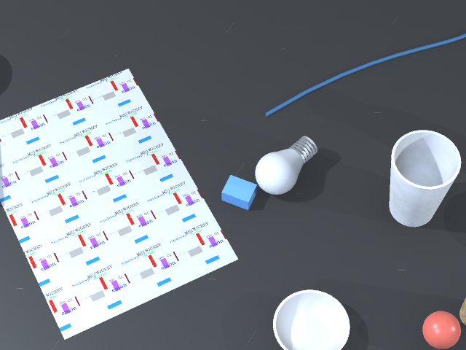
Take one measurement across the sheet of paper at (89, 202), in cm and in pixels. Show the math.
True span: about 21.0 cm
Edge pixels: (17, 237), (181, 160)
Apparent span = sqrt((181 - 17)^2 + (237 - 160)^2) = 181 px
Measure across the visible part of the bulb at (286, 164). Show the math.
True span: about 3.9 cm
Edge pixels: (270, 153), (298, 172)
Apparent span = sqrt((298 - 270)^2 + (172 - 153)^2) = 34 px
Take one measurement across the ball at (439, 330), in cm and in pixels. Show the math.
True span: about 3.9 cm
Edge pixels: (422, 330), (460, 330)
Apparent span = 460 - 422 = 38 px
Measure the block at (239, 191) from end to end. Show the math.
True span: about 3.6 cm
Edge pixels: (224, 186), (254, 197)
Apparent span = sqrt((254 - 224)^2 + (197 - 186)^2) = 32 px
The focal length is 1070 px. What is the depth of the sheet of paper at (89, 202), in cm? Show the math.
Depth = focal length * true span / apparent span = 1070 * 21.0 / 181 = 124.1 cm
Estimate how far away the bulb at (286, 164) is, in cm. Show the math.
Depth = focal length * true span / apparent span = 1070 * 3.9 / 34 = 122.7 cm
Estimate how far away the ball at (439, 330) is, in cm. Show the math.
Depth = focal length * true span / apparent span = 1070 * 3.9 / 38 = 109.8 cm
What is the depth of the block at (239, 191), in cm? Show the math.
Depth = focal length * true span / apparent span = 1070 * 3.6 / 32 = 120.4 cm
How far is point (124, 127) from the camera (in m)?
1.284
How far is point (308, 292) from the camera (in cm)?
114.9
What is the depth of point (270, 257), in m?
1.196
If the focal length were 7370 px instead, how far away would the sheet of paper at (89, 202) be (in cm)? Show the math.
Depth = focal length * true span / apparent span = 7370 * 21.0 / 181 = 855.1 cm
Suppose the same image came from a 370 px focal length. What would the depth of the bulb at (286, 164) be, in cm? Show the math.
Depth = focal length * true span / apparent span = 370 * 3.9 / 34 = 42.4 cm
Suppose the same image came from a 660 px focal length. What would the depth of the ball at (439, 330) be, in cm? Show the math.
Depth = focal length * true span / apparent span = 660 * 3.9 / 38 = 67.7 cm
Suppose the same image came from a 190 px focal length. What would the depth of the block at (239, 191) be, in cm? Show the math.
Depth = focal length * true span / apparent span = 190 * 3.6 / 32 = 21.4 cm
